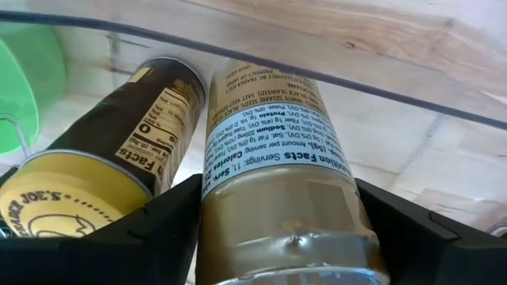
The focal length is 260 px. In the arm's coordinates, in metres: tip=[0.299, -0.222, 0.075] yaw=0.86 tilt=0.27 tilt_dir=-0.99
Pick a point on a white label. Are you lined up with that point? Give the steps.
White label: at (273, 158)
Where the gripper would land: (279, 99)
Error right in the picture ≈ -0.004 m
Error up in the picture ≈ 0.029 m (measured parallel to the ground, though from here the point appears below the landing spot)
Picture right, in the arm's axes = (cos(yaw), sin(yaw)) = (cos(0.86), sin(0.86)) = (0.652, 0.758)
Picture up, in the arm's axes = (-sin(yaw), cos(yaw)) = (-0.758, 0.652)
Move = error right × picture right + error up × picture up = -0.004 × (0.652, 0.758) + 0.029 × (-0.758, 0.652) = (-0.025, 0.016) m
New position = tip + move = (0.299, -0.222) + (-0.025, 0.016) = (0.274, -0.206) m
Length of the move = √((-0.025)² + 0.016²) = 0.030 m
Lined up (within 0.02 m)? 0.030 ≥ 0.02, so no
